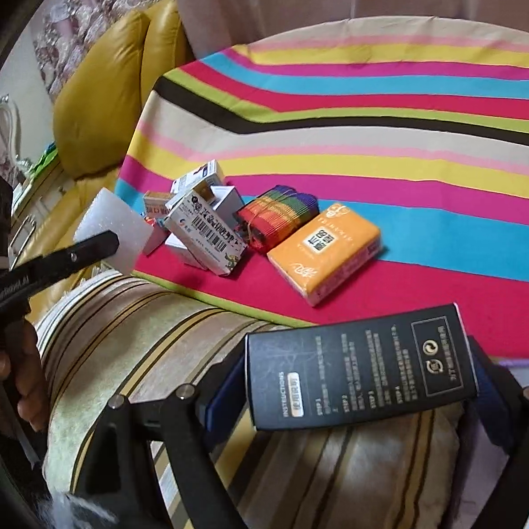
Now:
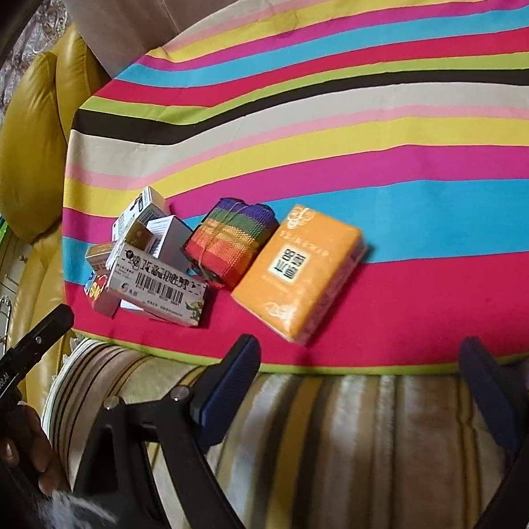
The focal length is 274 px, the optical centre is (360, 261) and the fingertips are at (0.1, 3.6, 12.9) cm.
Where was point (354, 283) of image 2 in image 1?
[365, 271]
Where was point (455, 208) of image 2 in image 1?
[462, 235]
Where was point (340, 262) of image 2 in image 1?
[359, 248]
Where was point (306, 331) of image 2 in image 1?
[318, 294]
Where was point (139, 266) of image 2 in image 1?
[199, 211]
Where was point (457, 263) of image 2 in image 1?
[452, 275]
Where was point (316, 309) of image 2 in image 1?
[331, 279]
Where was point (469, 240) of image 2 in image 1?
[467, 261]
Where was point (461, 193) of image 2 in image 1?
[471, 225]
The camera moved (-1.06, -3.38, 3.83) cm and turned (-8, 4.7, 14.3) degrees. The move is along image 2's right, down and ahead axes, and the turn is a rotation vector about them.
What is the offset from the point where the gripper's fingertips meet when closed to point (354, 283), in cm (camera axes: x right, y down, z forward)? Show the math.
Match in image 1: (365, 271)
Lens distortion: small
Corrected for the turn = (365, 271) rotated by (8, -4.7, -14.3) degrees = (340, 234)
Disparity in y = 234 - 283 = -49 px
Pixels from centre = 234 - 261 = -27 px
Depth = (focal length * move down - pixels from centre * move ahead) / disparity = (274 * (-3.38) - (-27) * 3.83) / (-49) = (-926.12 - (-103.41)) / (-49) = -822.71 / (-49) = 16.8 cm
Right of the camera = (x - centre x) * depth / focal length = (354 - 360) * 16.8 / 274 = -0.4 cm
Down from the camera = (y - centre y) * depth / focal length = (283 - 261) * 16.8 / 274 = 1.3 cm
Offset = (right, down, depth) - fingertips = (-0.4, 1.3, 16.8) - (0.1, 3.6, 12.9) = (-0.5, -2.3, 3.9) cm
Between the fingers? no
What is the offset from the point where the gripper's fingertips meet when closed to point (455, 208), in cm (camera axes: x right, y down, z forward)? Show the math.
Match in image 1: (462, 235)
Lens distortion: small
Corrected for the turn = (462, 235) rotated by (8, -4.7, -14.3) degrees = (426, 175)
Disparity in y = 175 - 208 = -33 px
Pixels from centre = 175 - 261 = -86 px
Depth = (focal length * move down - pixels from centre * move ahead) / disparity = (274 * (-3.38) - (-86) * 3.83) / (-33) = (-926.12 - (-329.38)) / (-33) = -596.74 / (-33) = 18.1 cm
Right of the camera ≈ 6.6 cm
Down from the camera ≈ -3.7 cm
Offset = (right, down, depth) - fingertips = (6.6, -3.7, 18.1) - (0.1, 3.6, 12.9) = (6.5, -7.3, 5.2) cm
Between the fingers? no
